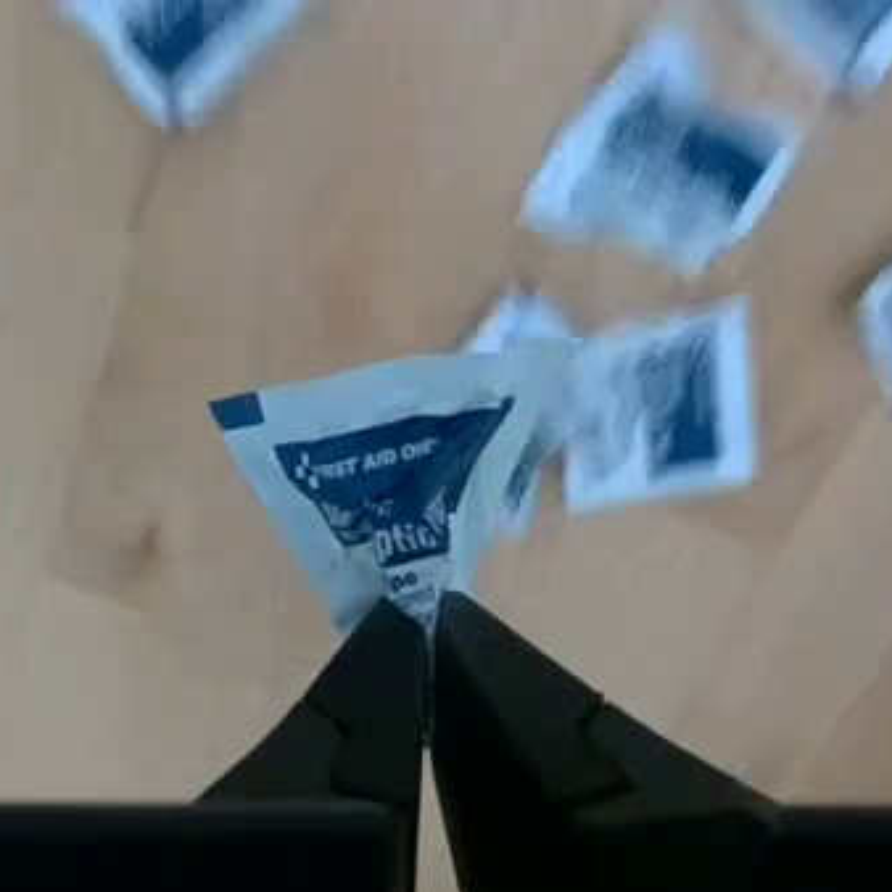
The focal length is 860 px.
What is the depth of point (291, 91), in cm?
19.1
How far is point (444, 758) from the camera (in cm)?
8.8
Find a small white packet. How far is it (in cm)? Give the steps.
Pixel: (661, 378)
Opposite edges: (577, 418), (754, 391)
Size in the image = sqrt((754 - 577)^2 + (418 - 391)^2) = 179 px
True size: about 4.5 cm
Depth = focal length * true size / size in the image = 860 * 4.5 / 179 = 21.6 cm
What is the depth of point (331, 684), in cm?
7.7
